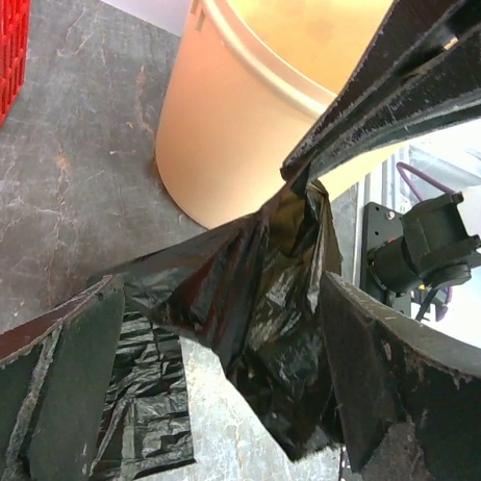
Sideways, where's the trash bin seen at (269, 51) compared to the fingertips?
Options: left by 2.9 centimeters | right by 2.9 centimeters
right by 2.9 centimeters
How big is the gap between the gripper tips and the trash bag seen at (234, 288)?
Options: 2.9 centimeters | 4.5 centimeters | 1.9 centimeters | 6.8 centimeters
2.9 centimeters
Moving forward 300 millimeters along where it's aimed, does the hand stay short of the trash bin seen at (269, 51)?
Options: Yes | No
No
